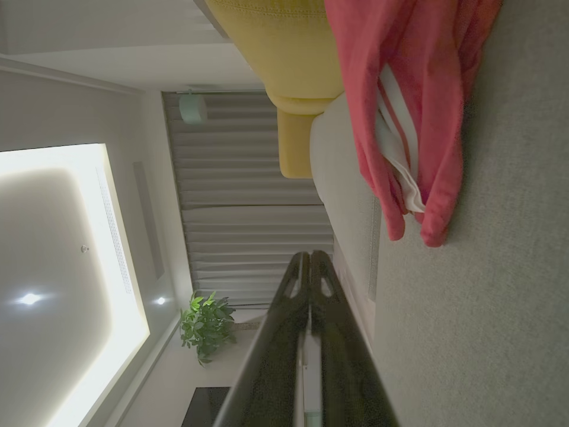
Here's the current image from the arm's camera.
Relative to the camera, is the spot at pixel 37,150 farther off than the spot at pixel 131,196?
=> nope
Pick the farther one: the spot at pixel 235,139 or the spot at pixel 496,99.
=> the spot at pixel 235,139
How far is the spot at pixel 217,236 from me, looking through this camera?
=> about 14 feet
